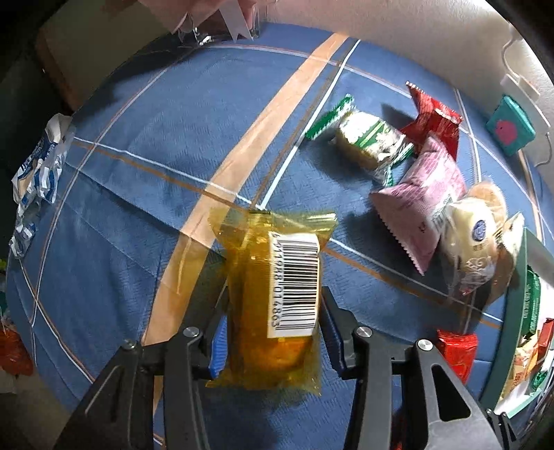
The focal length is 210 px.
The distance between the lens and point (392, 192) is 12.0 centimeters.
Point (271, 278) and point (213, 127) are 14.9 centimeters apart.
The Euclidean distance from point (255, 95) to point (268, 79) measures 3.5 centimeters.
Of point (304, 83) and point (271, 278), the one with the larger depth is point (304, 83).
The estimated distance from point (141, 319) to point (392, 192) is 19.3 centimeters.
